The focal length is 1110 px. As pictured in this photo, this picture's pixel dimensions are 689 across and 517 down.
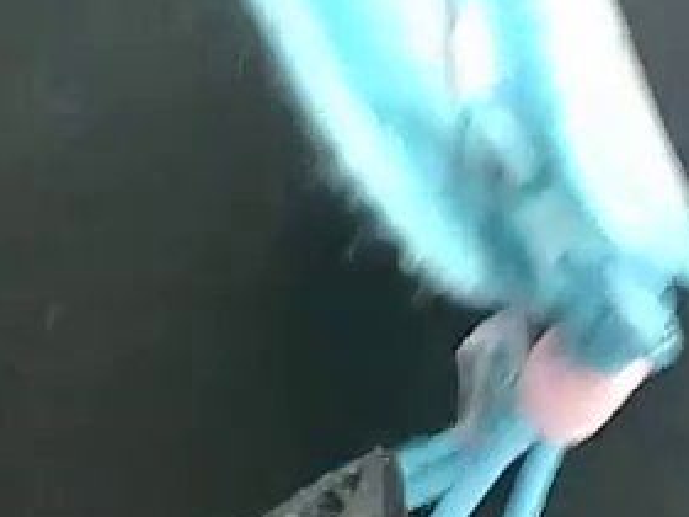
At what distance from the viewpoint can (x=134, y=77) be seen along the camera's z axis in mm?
252

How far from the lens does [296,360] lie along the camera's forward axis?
242 mm

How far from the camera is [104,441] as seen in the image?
0.221m

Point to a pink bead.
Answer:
(572,385)

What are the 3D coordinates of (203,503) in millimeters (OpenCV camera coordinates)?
(-27, 48, 223)

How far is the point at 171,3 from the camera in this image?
26.3 cm

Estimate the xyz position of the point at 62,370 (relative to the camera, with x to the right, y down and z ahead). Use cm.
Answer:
(-5.3, 2.2, 22.3)

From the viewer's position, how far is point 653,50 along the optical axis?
0.320 m

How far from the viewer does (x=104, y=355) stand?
227 mm

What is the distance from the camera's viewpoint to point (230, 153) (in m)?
0.255

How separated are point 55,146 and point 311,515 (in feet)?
0.463

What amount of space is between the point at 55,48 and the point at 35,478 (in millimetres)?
91

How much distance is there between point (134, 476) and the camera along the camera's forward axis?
0.723 feet

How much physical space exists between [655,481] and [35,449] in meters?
0.145

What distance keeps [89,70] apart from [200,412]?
0.077m
